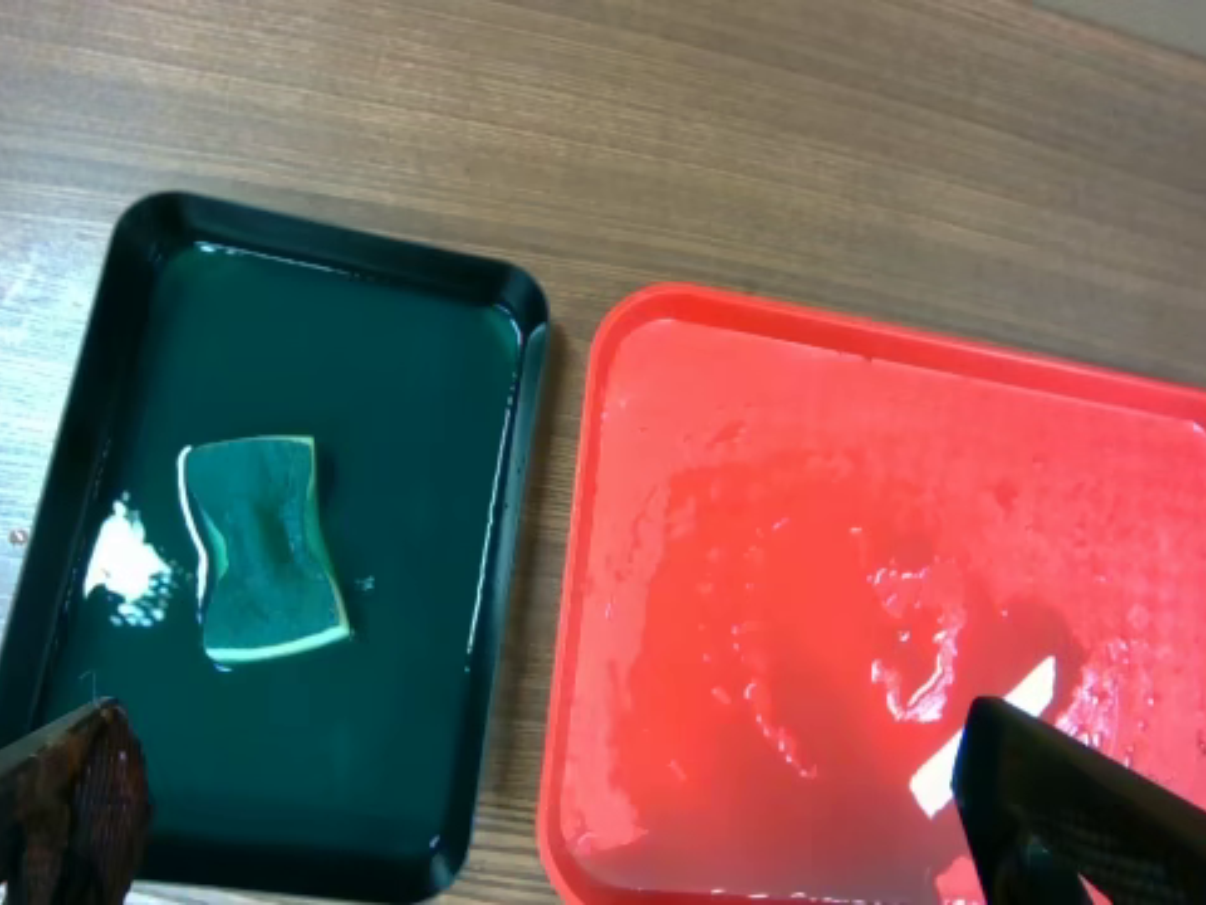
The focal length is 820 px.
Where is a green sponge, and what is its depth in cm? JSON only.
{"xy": [270, 551], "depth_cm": 34.7}
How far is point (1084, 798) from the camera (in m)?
0.073
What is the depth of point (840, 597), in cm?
40.9
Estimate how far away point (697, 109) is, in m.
0.443
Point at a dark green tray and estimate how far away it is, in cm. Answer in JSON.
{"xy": [403, 378], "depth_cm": 38.3}
